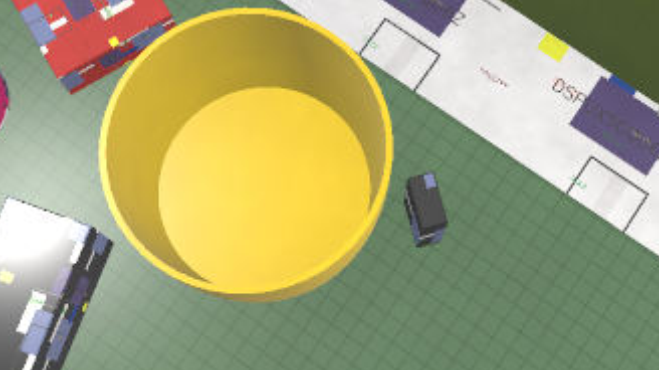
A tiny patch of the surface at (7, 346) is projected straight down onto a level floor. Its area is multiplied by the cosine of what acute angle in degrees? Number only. 0
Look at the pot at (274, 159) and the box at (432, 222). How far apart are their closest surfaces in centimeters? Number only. 1.0
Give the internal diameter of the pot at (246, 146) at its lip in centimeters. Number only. 13.7
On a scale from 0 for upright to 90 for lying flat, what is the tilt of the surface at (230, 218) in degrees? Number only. 90
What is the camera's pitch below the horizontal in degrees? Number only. 80
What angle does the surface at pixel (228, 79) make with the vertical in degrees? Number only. 6
